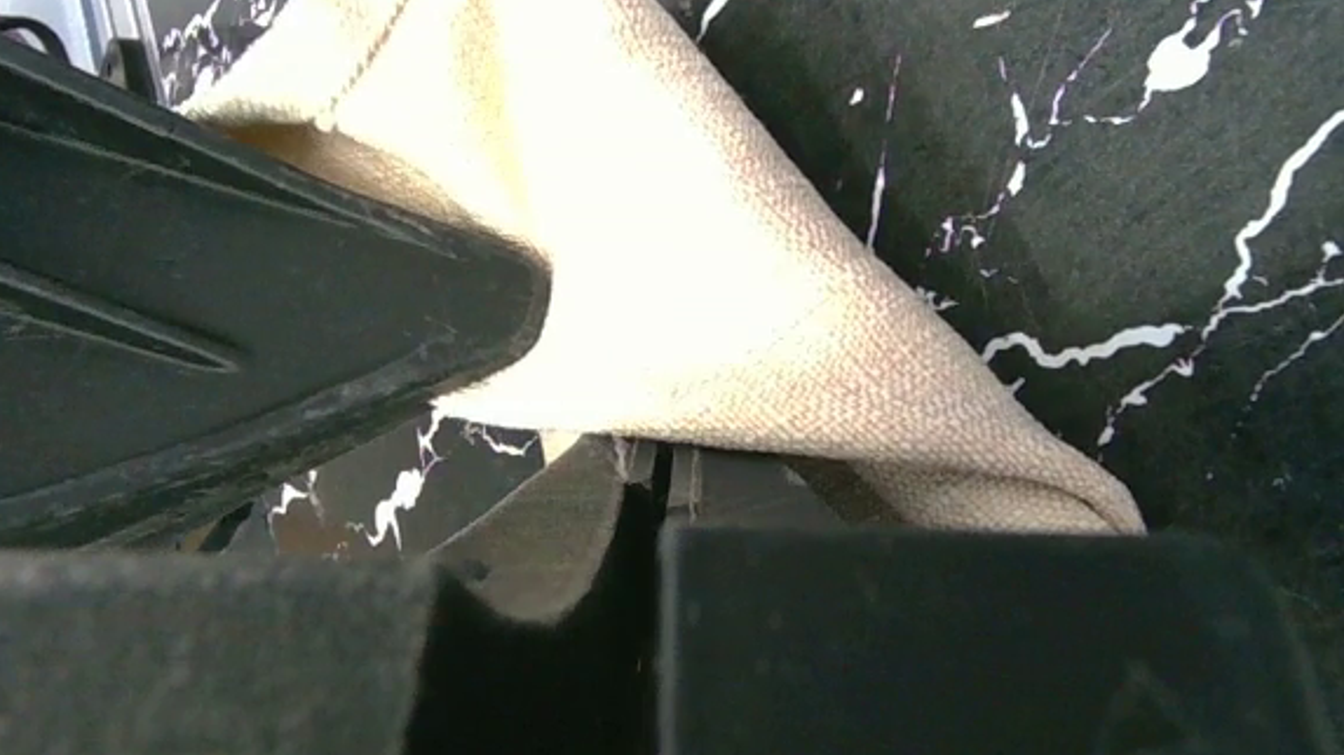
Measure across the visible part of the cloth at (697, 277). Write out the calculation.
Real size ≈ 4.5 cm
Opposite edges: (538, 431), (803, 176)
Apparent size = sqrt((803 - 538)^2 + (431 - 176)^2) = 368 px
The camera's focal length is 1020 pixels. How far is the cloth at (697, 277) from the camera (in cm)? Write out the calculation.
Depth = focal length * real size / apparent size = 1020 * 4.5 / 368 = 12.5 cm
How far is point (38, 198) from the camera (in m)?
0.116
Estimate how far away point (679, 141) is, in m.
0.128
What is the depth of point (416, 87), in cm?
12.6
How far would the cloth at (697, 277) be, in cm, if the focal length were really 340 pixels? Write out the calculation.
Depth = focal length * real size / apparent size = 340 * 4.5 / 368 = 4.2 cm
